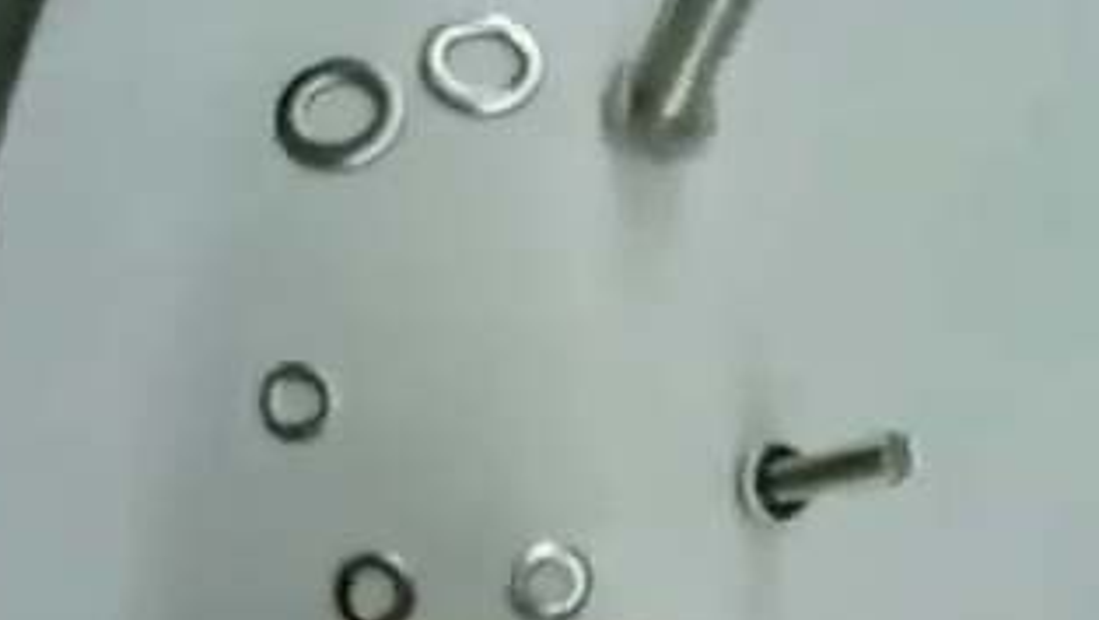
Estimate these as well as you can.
The camera sees the small washer at (442, 78) at a depth of 20 cm.
The physical width of the small washer at (442, 78) comes out to 4 cm.
